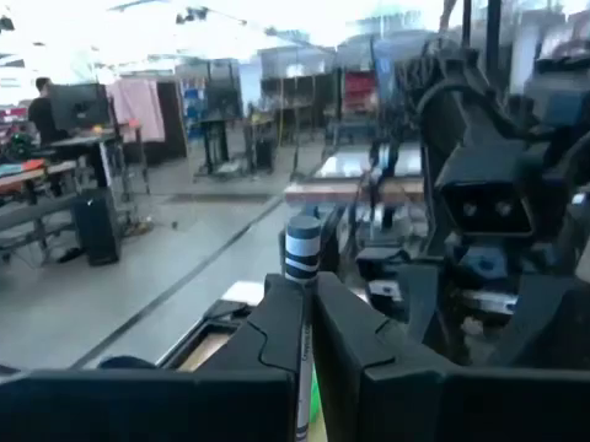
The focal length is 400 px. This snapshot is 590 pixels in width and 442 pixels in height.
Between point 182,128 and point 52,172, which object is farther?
point 182,128

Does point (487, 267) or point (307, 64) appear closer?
point (487, 267)

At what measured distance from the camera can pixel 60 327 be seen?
236.5cm

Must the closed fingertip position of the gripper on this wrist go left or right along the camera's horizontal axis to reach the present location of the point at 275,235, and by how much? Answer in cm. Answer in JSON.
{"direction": "left", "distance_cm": 18.4}

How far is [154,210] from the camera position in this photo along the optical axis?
4738 mm

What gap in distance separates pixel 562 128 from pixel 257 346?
0.249 m

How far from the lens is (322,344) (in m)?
0.083

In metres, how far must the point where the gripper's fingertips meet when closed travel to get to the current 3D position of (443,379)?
0.070

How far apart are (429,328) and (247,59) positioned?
549.0 cm

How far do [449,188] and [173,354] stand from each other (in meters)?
0.493

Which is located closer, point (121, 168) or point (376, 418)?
point (376, 418)

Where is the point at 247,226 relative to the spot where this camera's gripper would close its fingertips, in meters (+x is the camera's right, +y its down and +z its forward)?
(-0.484, 0.036, 3.875)

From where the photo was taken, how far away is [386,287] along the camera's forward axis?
0.927 ft

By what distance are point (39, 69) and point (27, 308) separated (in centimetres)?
327.7

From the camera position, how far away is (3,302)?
2.723 metres

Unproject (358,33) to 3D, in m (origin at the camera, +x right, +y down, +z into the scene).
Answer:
(0.730, -2.184, 4.693)

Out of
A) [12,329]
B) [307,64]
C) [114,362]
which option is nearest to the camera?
[114,362]

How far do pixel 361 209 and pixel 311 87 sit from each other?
3.873 meters

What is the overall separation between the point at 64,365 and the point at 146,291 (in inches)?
32.05

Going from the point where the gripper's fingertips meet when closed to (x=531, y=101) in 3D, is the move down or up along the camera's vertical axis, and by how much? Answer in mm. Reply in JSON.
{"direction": "up", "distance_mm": 93}

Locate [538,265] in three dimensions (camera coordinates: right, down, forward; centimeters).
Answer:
(13.3, 2.5, 22.5)

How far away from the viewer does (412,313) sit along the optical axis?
230 millimetres

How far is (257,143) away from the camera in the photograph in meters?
5.507

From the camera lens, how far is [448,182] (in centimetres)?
23.3

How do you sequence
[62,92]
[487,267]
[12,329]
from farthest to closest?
[62,92] > [12,329] > [487,267]

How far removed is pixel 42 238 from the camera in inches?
141.41

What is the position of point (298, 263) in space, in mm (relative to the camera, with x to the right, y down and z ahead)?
(1, 10, 96)
